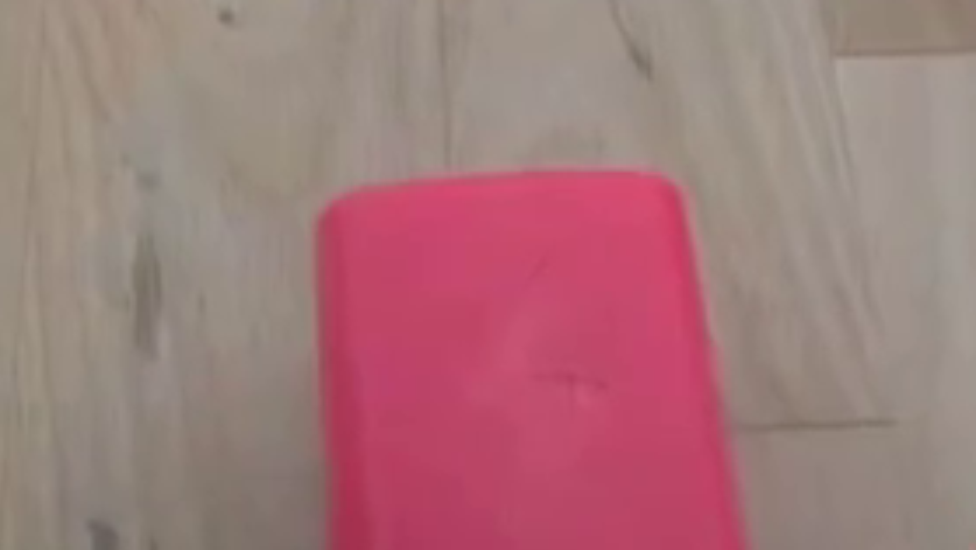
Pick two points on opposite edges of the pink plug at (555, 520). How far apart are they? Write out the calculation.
Physical size ≈ 3.2 cm
Endpoints: (325, 543), (739, 503)
Size in the image = √((739 − 325)² + (543 − 503)²) = 416 px
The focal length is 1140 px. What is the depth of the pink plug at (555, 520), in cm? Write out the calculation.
Depth = focal length × physical size / size in the image = 1140 × 3.2 / 416 = 8.8 cm
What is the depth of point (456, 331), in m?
0.090
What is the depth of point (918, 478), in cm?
11.9
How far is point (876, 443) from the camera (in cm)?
12.0
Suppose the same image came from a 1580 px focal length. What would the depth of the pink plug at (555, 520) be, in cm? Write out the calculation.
Depth = focal length × physical size / size in the image = 1580 × 3.2 / 416 = 12.2 cm
